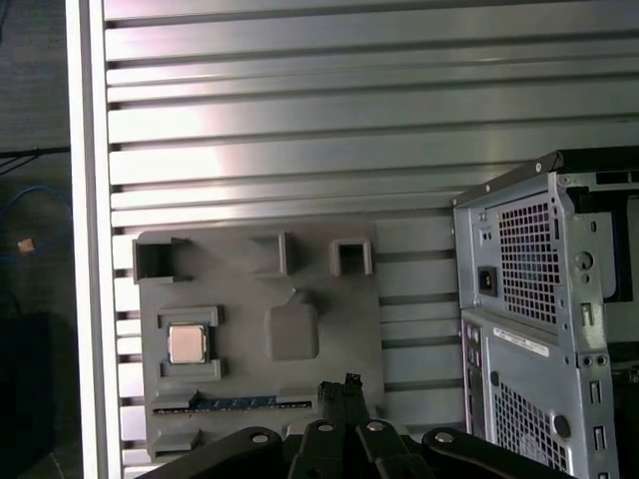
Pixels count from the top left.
What is the Euclidean distance between the spot at pixel (x=175, y=361) and the spot at pixel (x=86, y=322)? I need it in centimeters. No need to be exact. -> My estimate is 10 centimetres.
Of the spot at pixel (x=24, y=329) and the spot at pixel (x=315, y=44), is the latter farther from the camera? Return a boolean. -> False
is the spot at pixel (x=175, y=361) behind the spot at pixel (x=3, y=194) depth-wise
Return a boolean. -> False
Estimate the distance between the camera and the spot at pixel (x=86, y=322). I need it in centimeters. No need to be exact. -> It's 37 centimetres away.
What depth does the camera see the spot at pixel (x=166, y=306) at? I need it in centimeters. No need to be exact. -> Depth: 36 centimetres.
Depth to the spot at pixel (x=107, y=217), please. I need it in centimeters. No need to be exact. -> Roughly 37 centimetres from the viewpoint.
